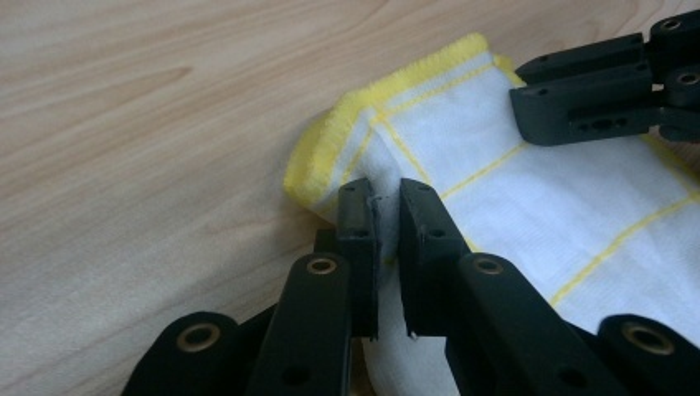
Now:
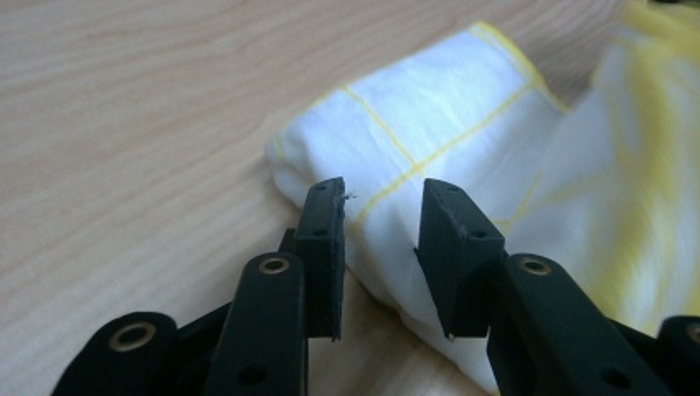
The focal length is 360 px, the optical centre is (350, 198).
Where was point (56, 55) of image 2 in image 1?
[158, 280]
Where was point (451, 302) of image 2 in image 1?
on the gripper
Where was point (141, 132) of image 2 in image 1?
out of view
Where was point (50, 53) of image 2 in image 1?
[148, 277]
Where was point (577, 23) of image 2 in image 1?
out of view
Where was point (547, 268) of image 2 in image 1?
on the gripper
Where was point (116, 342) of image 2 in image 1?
on the gripper
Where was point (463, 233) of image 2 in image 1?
on the gripper
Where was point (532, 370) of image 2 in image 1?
on the gripper
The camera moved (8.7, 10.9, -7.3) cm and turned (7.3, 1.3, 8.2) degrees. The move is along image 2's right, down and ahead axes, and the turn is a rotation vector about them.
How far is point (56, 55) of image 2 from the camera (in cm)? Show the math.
In image 1: (158, 280)
Lens distortion: small
With the camera's turn undone = (158, 280) rotated by (-7.3, -1.3, -8.2) degrees = (157, 360)
Shift in y = 360 − 55 = 305 px
Pixels from centre = 360 − 198 = 162 px
Depth = (focal length × move down − pixels from centre × move ahead) ÷ shift = (360 × 10.9 − 162 × (-7.3)) ÷ 305 = (3924 − (-1182.6)) ÷ 305 = 5106.6 ÷ 305 = 16.7 cm
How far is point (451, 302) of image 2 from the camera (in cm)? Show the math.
In image 1: it moves with the camera, so can't triangulate
Depth by eye ≈ 7.7 cm
